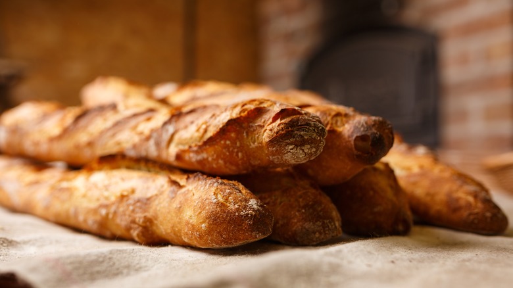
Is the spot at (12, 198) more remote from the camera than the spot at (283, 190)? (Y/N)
Y
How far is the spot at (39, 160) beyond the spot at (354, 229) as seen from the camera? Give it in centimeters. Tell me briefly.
Just about 18.5 centimetres.
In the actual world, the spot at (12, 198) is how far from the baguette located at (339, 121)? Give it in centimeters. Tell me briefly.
Close to 42.1 centimetres.
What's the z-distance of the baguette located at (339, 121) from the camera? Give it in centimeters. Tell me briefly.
It's about 71.0 centimetres away.
